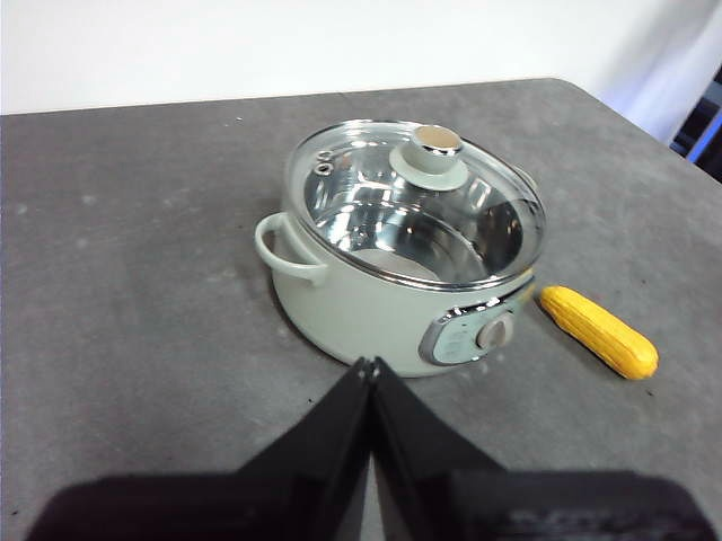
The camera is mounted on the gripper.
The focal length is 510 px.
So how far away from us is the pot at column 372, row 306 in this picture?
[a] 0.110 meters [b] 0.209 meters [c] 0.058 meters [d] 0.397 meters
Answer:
d
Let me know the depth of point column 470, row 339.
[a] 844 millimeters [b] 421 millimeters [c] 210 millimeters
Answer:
b
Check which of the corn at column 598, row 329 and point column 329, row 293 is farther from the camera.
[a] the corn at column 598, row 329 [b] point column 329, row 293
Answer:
a
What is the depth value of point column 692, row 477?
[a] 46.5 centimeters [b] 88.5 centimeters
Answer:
a
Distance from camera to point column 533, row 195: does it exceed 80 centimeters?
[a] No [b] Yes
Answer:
a
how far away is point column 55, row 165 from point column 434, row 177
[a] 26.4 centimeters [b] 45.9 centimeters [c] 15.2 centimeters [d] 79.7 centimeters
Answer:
b
